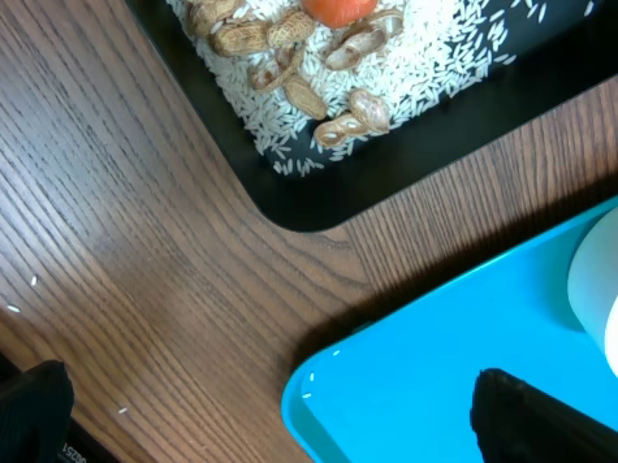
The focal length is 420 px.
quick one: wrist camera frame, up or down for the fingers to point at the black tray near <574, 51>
Up
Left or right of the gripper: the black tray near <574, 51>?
Right
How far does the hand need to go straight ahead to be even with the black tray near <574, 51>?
11.9 centimeters
